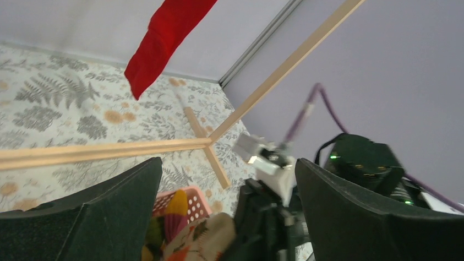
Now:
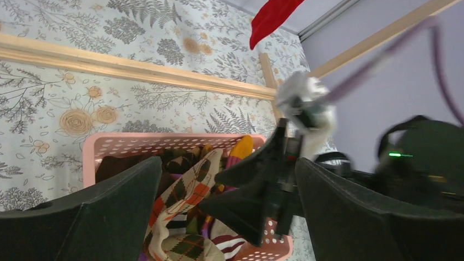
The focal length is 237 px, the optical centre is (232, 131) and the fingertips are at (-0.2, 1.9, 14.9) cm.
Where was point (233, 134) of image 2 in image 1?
[168, 191]
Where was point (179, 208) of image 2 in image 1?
out of view
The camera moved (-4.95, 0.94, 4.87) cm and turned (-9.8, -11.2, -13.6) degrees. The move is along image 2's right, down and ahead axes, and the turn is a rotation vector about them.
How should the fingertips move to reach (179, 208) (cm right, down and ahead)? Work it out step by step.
Same point in image 1: out of view, so can't triangulate
Depth ≈ 27.8 cm
Right of the camera = (x − centre x) × depth / focal length = (179 − 232) × 27.8 / 237 = -6.2 cm
Down from the camera = (y − centre y) × depth / focal length = (208 − 131) × 27.8 / 237 = 9.0 cm
From the fingertips = (right, down, depth) − fingertips = (-6.2, 9.0, 27.8) − (-0.2, 1.9, 14.9) = (-6.0, 7.1, 12.9) cm
Would closing now pinch that exact spot? no
